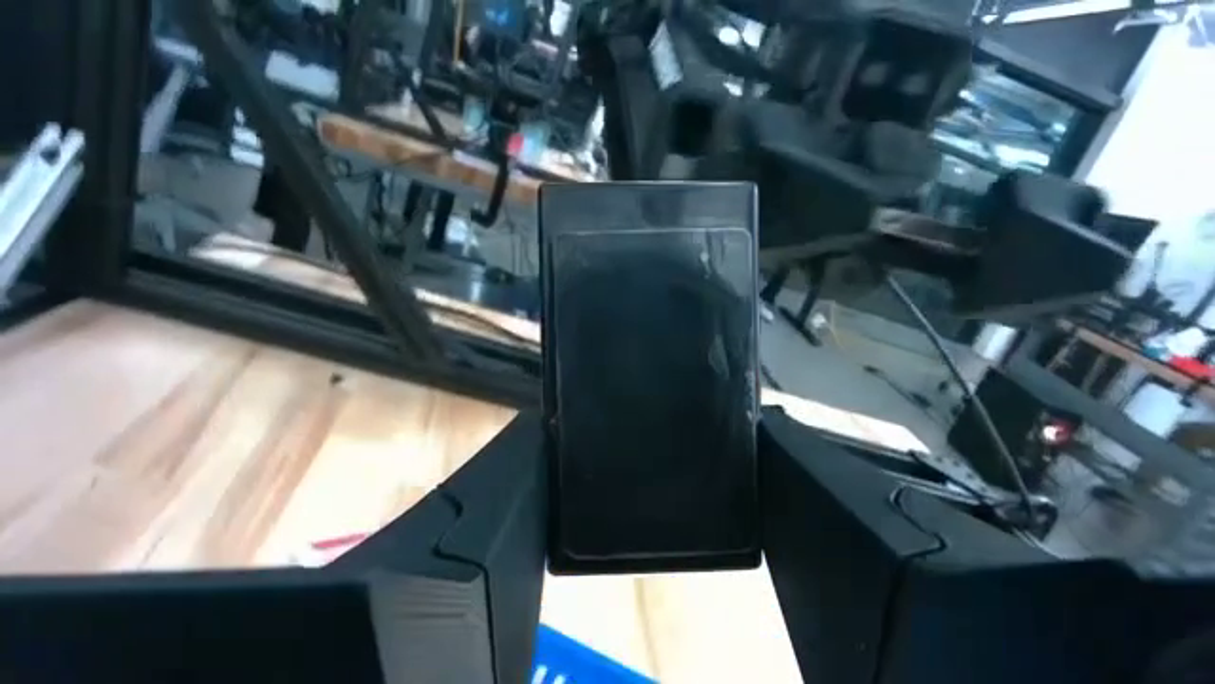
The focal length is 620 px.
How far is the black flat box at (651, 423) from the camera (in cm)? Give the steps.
True span ≈ 5.9 cm
Edge pixels: (646, 183), (655, 570)
Apparent span = √((655 - 646)² + (570 - 183)²) = 387 px
Distance = focal length × true span / apparent span = 620 × 5.9 / 387 = 9.5 cm
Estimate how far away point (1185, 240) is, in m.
3.449
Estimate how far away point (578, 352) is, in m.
0.094
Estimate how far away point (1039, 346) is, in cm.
339.1
